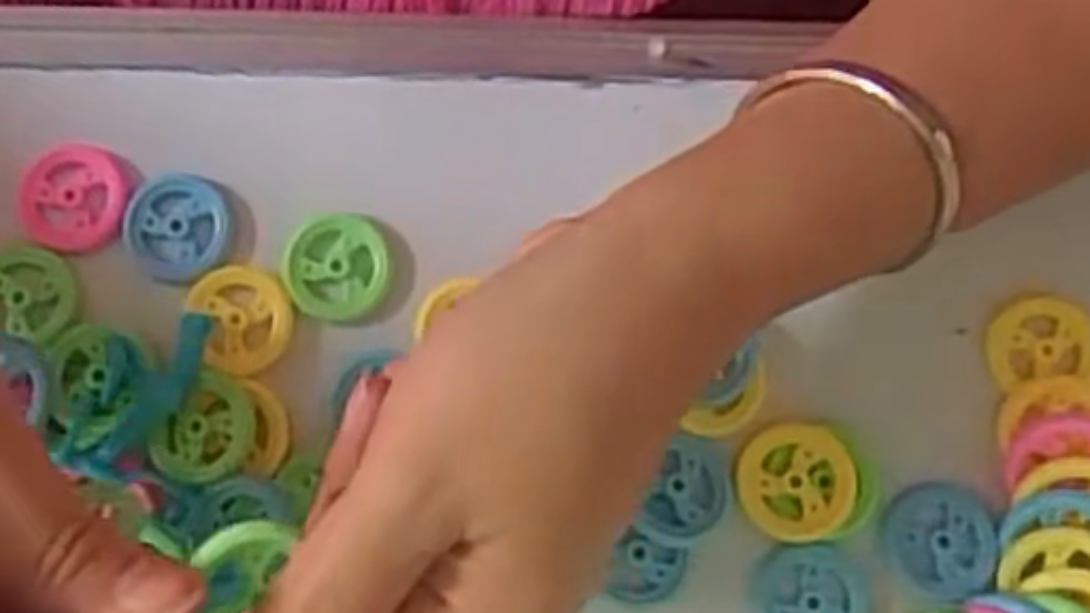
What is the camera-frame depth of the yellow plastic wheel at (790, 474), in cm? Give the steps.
Edges: (733, 479), (863, 479)
True size parallel to the image plane ≈ 3.4 cm
Size in the image = 863 - 733 = 130 px
Focal length ≈ 1360 px
Distance from the camera = focal length × true size / size in the image = 1360 × 3.4 / 130 = 35.6 cm
